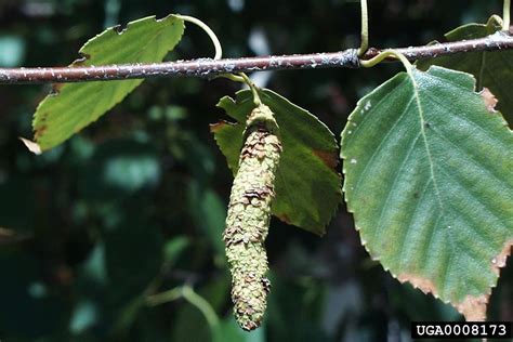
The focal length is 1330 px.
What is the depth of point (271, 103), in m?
0.22
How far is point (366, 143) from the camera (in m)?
0.22
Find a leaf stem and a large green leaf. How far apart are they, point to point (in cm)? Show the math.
Leaf stem: pixel (384, 56), depth ≈ 21.3 cm
Large green leaf: pixel (100, 93), depth ≈ 24.3 cm
Gap across the image ≈ 4.9 cm
Depth gap = 24.3 - 21.3 = 3.0 cm
Distance = sqrt(gap across the image^2 + depth gap^2) = sqrt(4.9^2 + 3.0^2) = 5.7 cm
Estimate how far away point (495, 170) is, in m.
0.21
